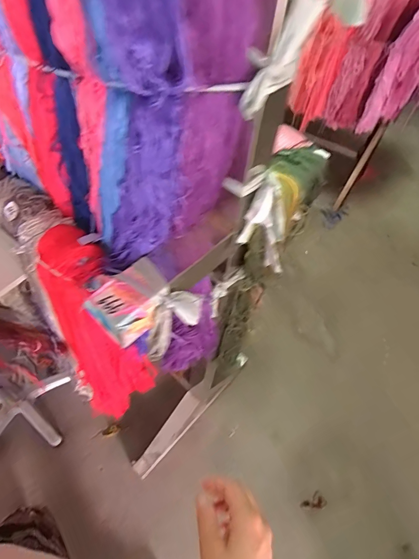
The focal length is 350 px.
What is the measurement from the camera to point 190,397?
1.106m

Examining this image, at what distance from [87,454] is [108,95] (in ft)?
3.933

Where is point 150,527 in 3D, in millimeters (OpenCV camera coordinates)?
(-186, 780, 1093)

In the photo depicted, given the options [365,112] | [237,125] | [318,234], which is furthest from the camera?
[318,234]

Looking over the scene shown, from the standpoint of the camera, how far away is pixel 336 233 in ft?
5.982

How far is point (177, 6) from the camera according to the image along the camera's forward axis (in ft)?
0.782

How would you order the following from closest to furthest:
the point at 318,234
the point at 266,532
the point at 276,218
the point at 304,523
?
the point at 266,532
the point at 276,218
the point at 304,523
the point at 318,234

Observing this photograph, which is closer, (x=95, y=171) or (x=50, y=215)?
(x=95, y=171)

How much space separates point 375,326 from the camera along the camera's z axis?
1621 millimetres

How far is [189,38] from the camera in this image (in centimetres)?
26.1

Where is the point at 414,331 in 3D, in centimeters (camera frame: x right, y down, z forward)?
(94.1, 24.0, 159.5)

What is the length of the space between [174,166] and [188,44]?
0.109m

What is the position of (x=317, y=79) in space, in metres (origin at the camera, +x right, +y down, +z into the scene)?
(0.484, -0.891, 1.552)

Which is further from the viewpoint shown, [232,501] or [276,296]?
[276,296]

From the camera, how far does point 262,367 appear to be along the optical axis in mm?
1378

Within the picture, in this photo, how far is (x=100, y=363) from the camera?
0.605 m

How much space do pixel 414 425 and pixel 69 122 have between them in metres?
1.630

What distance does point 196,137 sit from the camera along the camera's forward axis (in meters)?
0.337

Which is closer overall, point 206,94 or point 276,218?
point 206,94

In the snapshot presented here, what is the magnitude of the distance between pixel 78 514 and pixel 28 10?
1.291 meters

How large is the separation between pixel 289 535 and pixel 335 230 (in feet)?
4.466

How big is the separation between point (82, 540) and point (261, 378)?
776mm

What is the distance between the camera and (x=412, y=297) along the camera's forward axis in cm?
168.0
